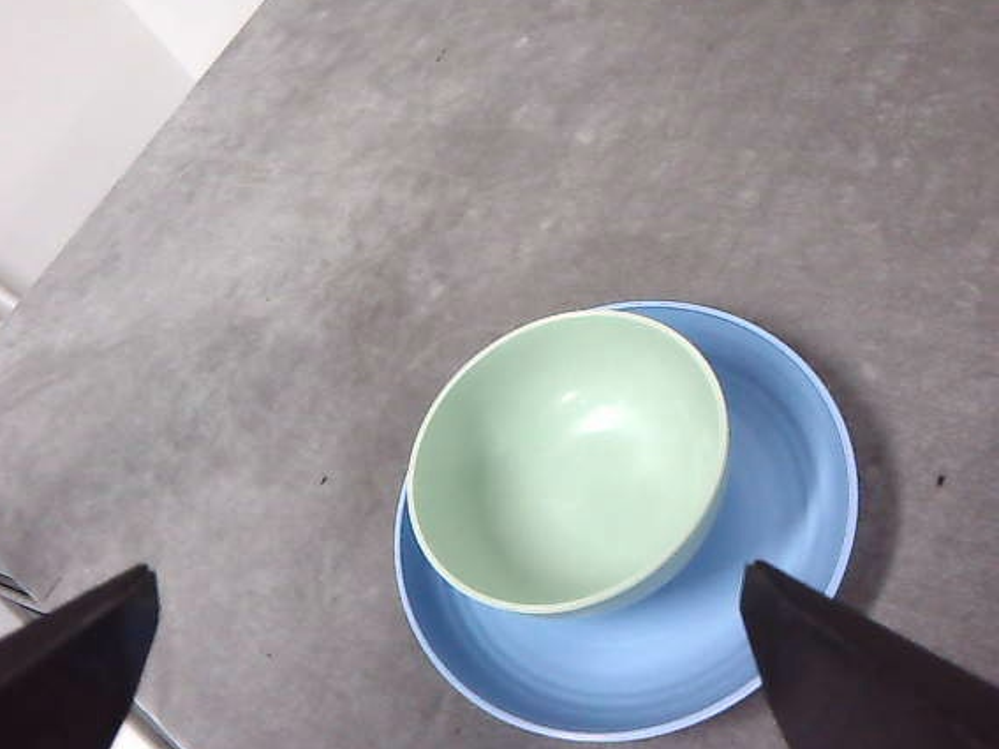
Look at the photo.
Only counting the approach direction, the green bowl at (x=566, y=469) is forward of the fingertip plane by 23.1 cm.
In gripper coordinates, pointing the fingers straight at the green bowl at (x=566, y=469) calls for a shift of 5.5 cm right and 9.4 cm down.
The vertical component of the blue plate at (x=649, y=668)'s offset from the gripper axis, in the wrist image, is 13.8 cm down.
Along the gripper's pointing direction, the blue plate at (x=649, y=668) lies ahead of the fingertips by 14.6 cm.
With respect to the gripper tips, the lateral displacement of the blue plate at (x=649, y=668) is 7.7 cm right.
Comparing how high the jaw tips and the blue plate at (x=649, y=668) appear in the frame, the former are higher.
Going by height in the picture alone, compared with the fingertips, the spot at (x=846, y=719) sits lower.
